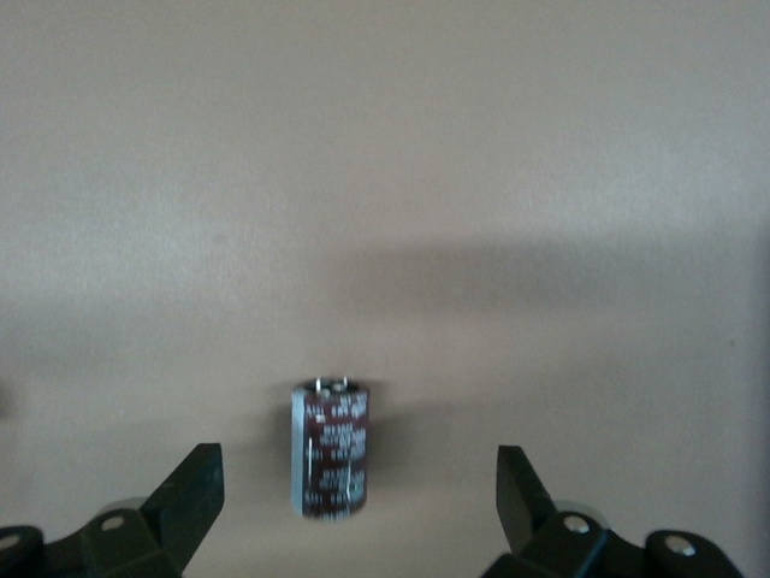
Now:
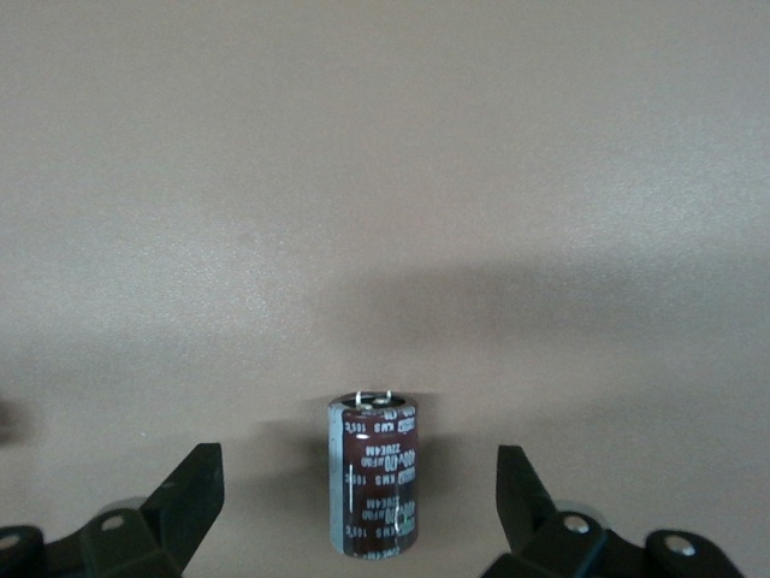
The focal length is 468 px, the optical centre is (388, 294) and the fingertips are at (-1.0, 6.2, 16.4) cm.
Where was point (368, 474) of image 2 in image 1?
[325, 450]
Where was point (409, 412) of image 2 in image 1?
[362, 397]
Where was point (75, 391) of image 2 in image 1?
[57, 371]
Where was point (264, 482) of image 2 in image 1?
[233, 455]
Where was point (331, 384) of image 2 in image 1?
[295, 369]
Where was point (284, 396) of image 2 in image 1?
[252, 381]
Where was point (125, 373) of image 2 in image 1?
[105, 356]
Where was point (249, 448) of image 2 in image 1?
[220, 426]
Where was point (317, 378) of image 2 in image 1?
[283, 363]
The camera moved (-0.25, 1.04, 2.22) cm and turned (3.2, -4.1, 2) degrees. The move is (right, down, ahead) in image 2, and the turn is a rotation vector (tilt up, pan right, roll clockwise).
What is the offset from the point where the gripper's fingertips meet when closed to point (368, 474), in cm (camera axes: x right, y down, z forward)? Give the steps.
In image 1: (325, 450)
Lens distortion: small
Without the rotation = (325, 450) rotated by (-3.2, 4.1, -2) degrees = (364, 480)
Parallax in y = 480 - 474 = 6 px, too small to triangulate
Depth ~ 14.3 cm
Right of the camera = (x - centre x) * depth / focal length = (368 - 388) * 14.3 / 468 = -0.6 cm
Down from the camera = (y - centre y) * depth / focal length = (474 - 294) * 14.3 / 468 = 5.5 cm
From the fingertips = (right, down, depth) - fingertips = (-0.6, 5.5, 14.3) - (-1.0, 6.2, 16.4) = (0.4, -0.7, -2.1) cm
Between the fingers? yes
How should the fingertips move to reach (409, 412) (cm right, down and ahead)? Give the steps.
In image 1: (362, 397)
Lens distortion: small
Without the rotation = (362, 397) rotated by (-3.2, 4.1, -2) degrees = (400, 425)
Parallax in y = 425 - 412 = 13 px
Pixels from centre = 425 - 294 = 131 px
Depth = (focal length * move down - pixels from centre * move ahead) / parallax = (468 * 1.04 - 131 * 2.22) / 13 = (486.72 - 290.82) / 13 = 195.9 / 13 = 15.1 cm
Right of the camera = (x - centre x) * depth / focal length = (409 - 388) * 15.1 / 468 = 0.7 cm
Down from the camera = (y - centre y) * depth / focal length = (412 - 294) * 15.1 / 468 = 3.8 cm
From the fingertips = (right, down, depth) - fingertips = (0.7, 3.8, 15.1) - (-1.0, 6.2, 16.4) = (1.7, -2.4, -1.3) cm
Between the fingers? no
